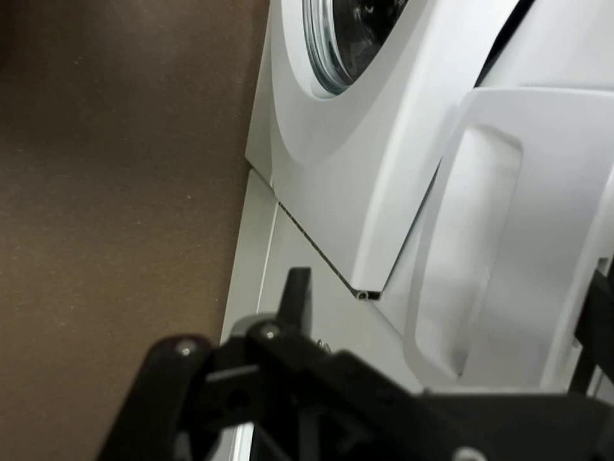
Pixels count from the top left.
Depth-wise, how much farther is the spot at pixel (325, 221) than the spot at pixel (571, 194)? 20.3 cm
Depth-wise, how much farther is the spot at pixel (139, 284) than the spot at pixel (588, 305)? 68.5 cm
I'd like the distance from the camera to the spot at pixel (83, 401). 86.3 cm
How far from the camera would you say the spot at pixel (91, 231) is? 77.7 cm
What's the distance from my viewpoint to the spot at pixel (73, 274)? 79.1 cm
